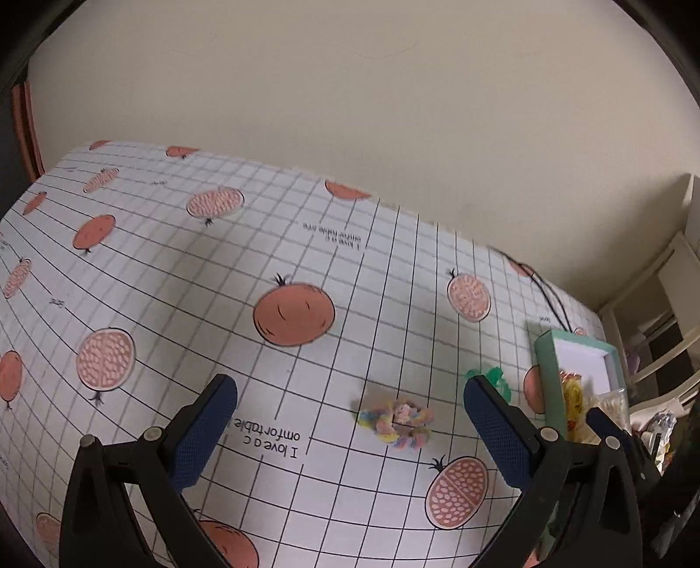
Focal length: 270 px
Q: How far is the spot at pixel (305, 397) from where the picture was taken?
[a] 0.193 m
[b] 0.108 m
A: a
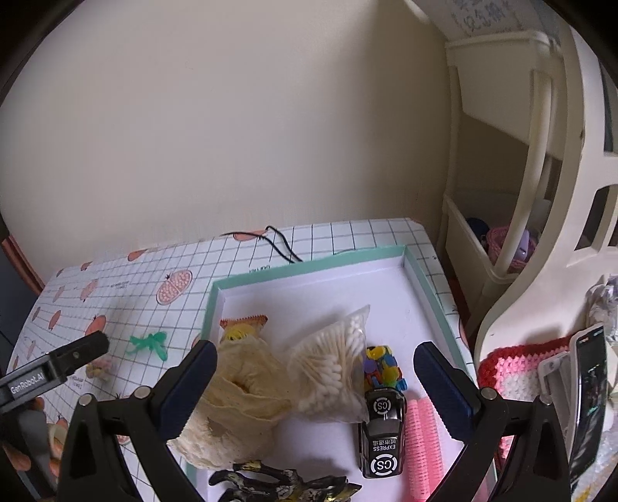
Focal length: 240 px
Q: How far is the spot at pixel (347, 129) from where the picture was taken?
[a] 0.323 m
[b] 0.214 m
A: a
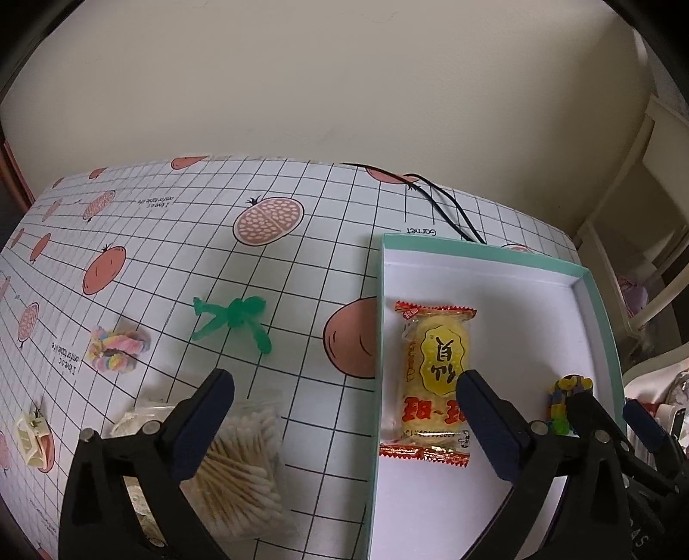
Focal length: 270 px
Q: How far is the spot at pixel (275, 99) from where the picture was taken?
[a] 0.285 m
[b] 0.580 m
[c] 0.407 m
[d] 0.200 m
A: a
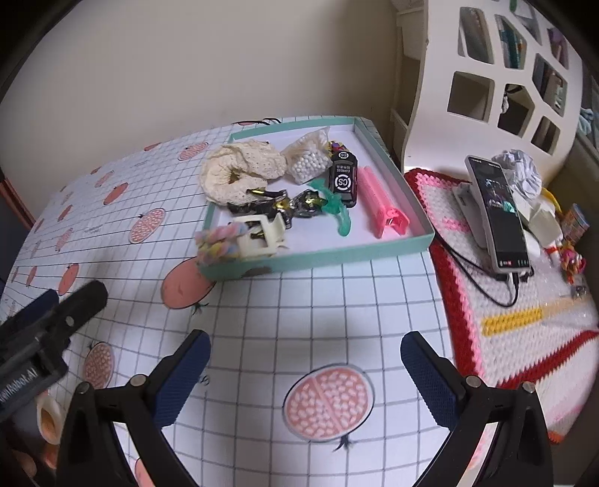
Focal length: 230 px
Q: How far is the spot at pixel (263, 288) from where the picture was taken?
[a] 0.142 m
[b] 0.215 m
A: b
